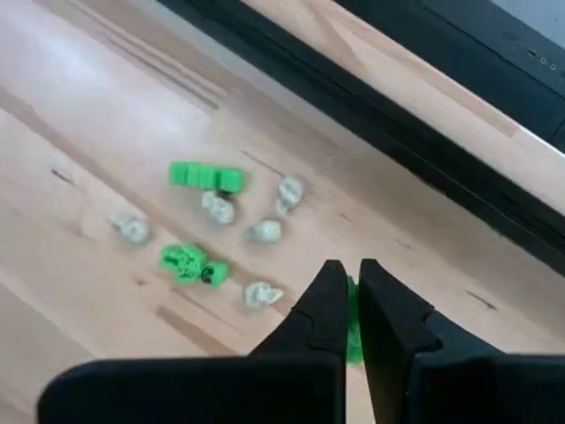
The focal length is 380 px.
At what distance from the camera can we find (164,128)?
0.668 feet

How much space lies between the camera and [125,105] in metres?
0.21

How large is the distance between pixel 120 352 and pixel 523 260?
218 millimetres

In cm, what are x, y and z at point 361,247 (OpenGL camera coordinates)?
(3.9, -1.8, -18.4)

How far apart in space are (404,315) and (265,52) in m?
0.14

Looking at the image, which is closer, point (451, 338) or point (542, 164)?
point (451, 338)

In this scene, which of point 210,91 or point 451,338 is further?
point 210,91

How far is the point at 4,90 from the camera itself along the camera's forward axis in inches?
8.84

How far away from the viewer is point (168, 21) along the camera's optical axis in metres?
0.20

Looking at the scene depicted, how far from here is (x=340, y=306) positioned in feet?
0.24

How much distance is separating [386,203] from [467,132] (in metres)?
0.05

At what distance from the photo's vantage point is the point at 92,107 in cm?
21.2

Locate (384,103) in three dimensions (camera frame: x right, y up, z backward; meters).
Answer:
(0.043, 0.046, -0.158)

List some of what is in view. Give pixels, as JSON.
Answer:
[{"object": "tiny green trinket", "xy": [352, 343]}]

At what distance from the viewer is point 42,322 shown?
23.4 centimetres

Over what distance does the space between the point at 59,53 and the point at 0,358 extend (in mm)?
181

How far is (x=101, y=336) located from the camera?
0.23 m

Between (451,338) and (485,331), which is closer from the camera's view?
(451,338)
